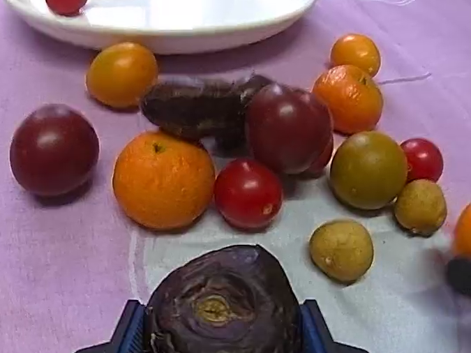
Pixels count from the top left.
Q: With the big orange located at (162,174) as the destination, does the wrinkled dark passion fruit located at (224,315) travel closer to the camera or farther from the camera?
A: farther
Q: Should the big orange located at (162,174) go left or right if it is to be horizontally centred in this photo?
A: right
Q: In image coordinates, must the big orange located at (162,174) move up or down to reach the wrinkled dark passion fruit located at (224,315)?
A: down
Q: Would a finger opening of 1 inch be too small for the big orange located at (162,174)? Reply YES or NO.
A: YES
